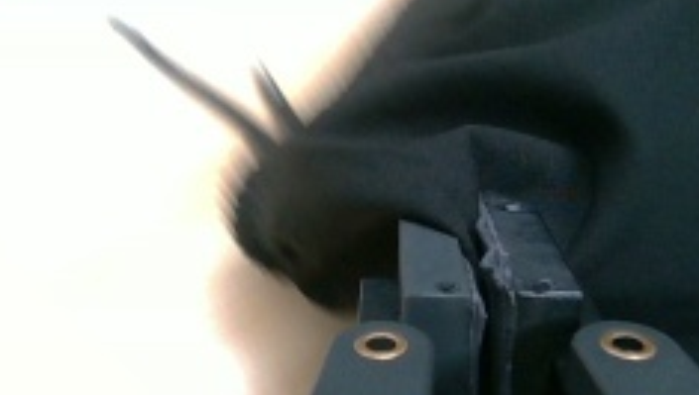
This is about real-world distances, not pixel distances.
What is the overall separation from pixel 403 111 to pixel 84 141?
14.7 centimetres

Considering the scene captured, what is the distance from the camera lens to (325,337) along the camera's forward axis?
0.720ft

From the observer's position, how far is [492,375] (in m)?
0.084

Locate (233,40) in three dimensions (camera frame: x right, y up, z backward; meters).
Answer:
(-0.051, 0.070, -0.297)

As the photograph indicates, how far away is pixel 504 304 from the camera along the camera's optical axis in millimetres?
79

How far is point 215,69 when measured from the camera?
0.284 m

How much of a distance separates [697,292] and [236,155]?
175 millimetres

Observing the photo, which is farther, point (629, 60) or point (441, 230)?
point (629, 60)

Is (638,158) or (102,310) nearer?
(638,158)

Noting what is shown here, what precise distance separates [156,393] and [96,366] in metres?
0.020

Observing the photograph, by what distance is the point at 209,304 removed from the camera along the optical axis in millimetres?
221

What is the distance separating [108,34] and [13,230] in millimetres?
102

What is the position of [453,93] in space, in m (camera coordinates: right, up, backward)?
(0.025, 0.025, -0.155)

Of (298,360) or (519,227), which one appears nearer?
(519,227)

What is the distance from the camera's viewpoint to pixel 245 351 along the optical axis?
8.36 inches

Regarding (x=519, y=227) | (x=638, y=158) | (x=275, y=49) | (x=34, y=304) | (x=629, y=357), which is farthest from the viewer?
(x=275, y=49)

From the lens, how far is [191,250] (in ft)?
0.760

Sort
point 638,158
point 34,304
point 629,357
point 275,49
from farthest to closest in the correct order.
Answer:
point 275,49, point 34,304, point 638,158, point 629,357

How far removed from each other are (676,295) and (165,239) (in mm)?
167

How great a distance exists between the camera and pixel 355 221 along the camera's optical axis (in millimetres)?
119

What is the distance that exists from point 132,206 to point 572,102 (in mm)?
160

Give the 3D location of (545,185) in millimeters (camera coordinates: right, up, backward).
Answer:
(44, 3, -141)

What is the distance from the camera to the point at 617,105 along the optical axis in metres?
0.145
